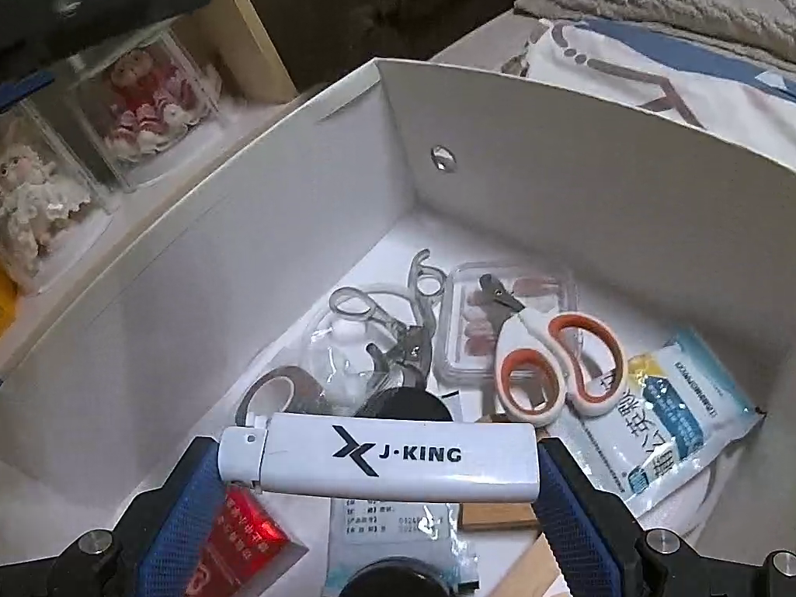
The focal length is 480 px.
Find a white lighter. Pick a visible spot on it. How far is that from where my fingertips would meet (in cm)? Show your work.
Where the fingertips would meet: at (380, 446), depth ≈ 12.9 cm
White lighter: at (383, 457), depth ≈ 9.7 cm
Ahead = object depth - fingertip depth = 9.7 - 12.9 = -3.2 cm
Right of the fingertips ≈ 0.0 cm
Down from the fingertips ≈ -0.6 cm
Distance = sqrt(ahead^2 + right^2 + down^2) = sqrt((-3.2)^2 + 0.0^2 + (-0.6)^2) = 3.3 cm
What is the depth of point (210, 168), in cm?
43.9
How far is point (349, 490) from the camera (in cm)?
9.5
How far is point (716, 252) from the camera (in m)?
0.159
